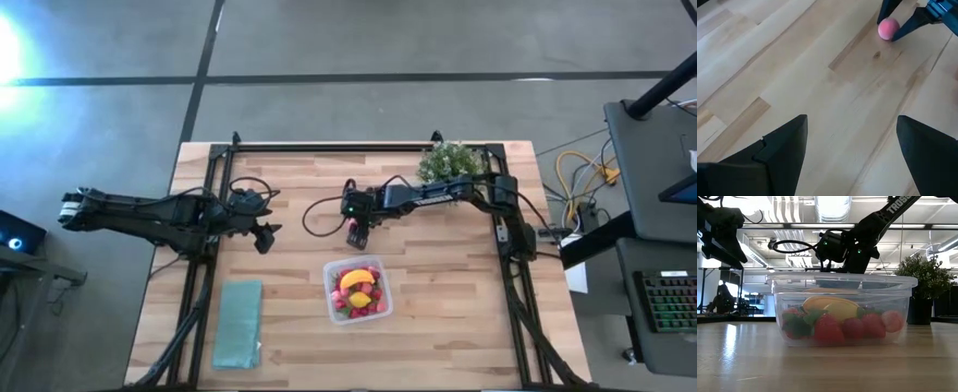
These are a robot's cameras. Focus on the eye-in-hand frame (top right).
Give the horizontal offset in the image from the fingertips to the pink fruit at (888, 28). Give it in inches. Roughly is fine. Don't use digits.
right: three inches
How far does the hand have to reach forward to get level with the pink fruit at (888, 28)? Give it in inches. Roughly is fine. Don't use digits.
nine inches
